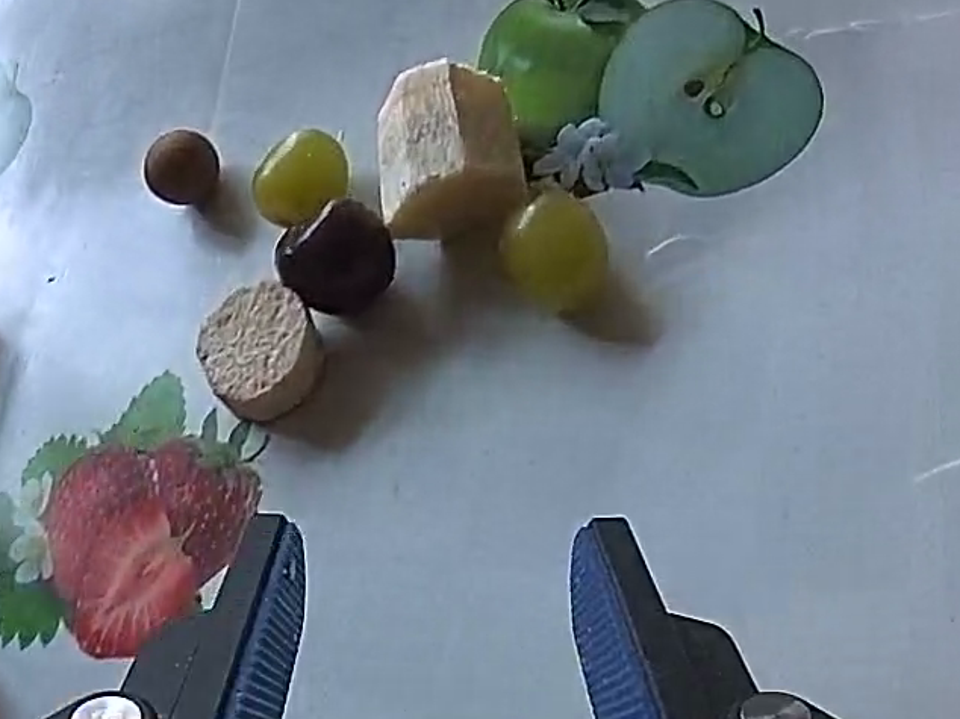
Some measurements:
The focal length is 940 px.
I'm curious how wide the pale cut chunk @ 450,152 is.
Options: 3.3 centimeters | 5.8 centimeters | 18.6 centimeters | 10.4 centimeters
Answer:
3.3 centimeters
Not the length, the width: how wide is the green grape @ 551,247?
Answer:
2.5 centimeters
How far back from the lens is the pale cut chunk @ 450,152?
Options: 11.2 centimeters | 20.6 centimeters
Answer:
20.6 centimeters
Estimate depth: the green grape @ 551,247.
Options: 32.7 centimeters | 86.5 centimeters | 20.1 centimeters | 53.2 centimeters
Answer:
20.1 centimeters
